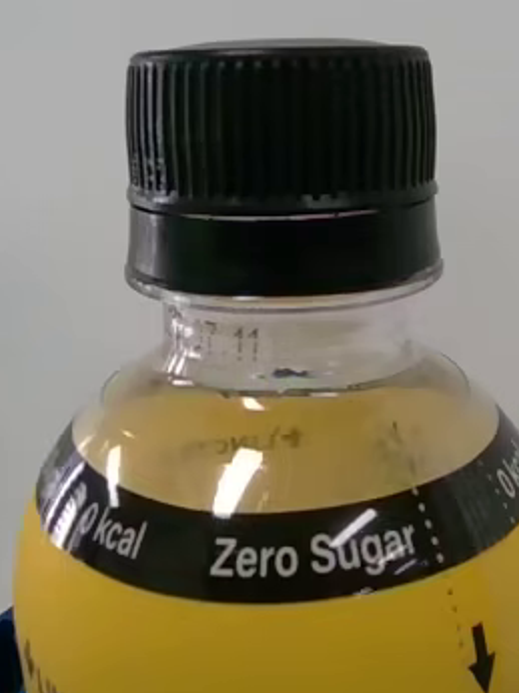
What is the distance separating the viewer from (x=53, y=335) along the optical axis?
0.681m

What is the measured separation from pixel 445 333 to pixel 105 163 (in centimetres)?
29.8

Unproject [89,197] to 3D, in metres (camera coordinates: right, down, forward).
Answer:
(-0.133, -0.117, 0.615)

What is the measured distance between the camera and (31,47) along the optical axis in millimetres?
599

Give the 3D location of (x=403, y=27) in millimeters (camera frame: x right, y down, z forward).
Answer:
(79, -175, 418)

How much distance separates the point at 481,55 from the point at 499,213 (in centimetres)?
8.3

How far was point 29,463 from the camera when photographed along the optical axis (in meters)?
0.745

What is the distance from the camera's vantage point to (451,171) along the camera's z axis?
0.422 m

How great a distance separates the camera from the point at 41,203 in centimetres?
64.6

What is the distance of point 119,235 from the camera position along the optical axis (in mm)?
607

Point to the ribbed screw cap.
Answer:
(279,167)

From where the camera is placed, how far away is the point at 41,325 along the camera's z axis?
2.253 ft

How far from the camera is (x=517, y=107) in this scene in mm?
395
